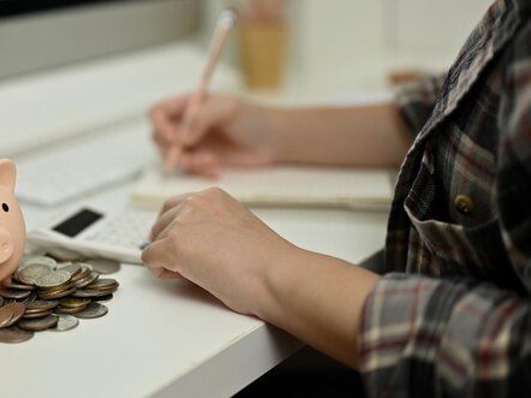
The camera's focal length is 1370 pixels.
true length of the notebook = 20.9 centimeters
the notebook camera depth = 111.0 centimeters
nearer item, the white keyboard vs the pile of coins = The pile of coins
